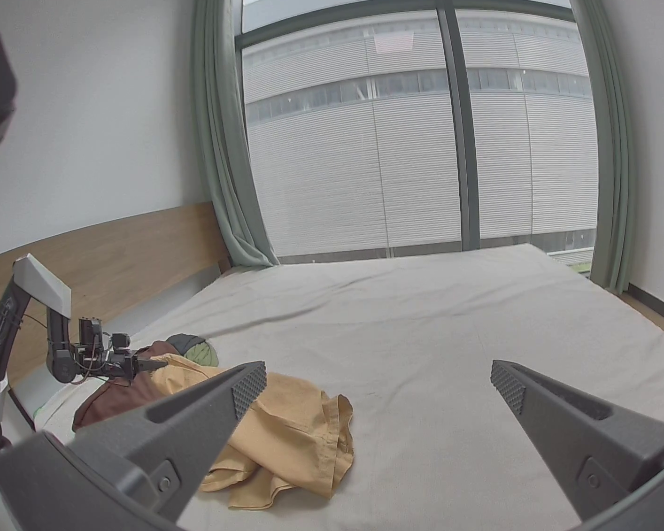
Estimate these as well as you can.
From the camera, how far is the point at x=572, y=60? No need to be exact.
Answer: 0.73 m.
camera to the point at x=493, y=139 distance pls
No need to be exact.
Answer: 1.09 m.
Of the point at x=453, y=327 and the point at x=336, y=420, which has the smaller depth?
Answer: The point at x=336, y=420.
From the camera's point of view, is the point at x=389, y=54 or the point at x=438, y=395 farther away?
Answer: The point at x=389, y=54.
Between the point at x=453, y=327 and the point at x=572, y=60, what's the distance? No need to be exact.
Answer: 1.87 m.
